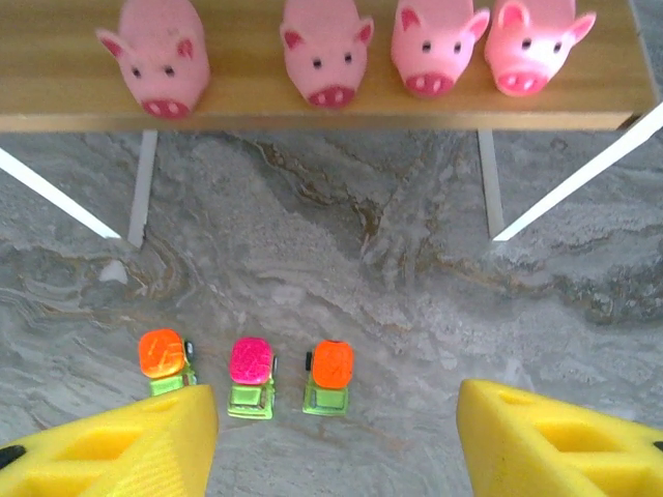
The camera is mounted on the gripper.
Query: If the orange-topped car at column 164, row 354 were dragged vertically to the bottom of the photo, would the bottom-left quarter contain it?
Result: yes
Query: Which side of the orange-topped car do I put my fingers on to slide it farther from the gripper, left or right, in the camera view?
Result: right
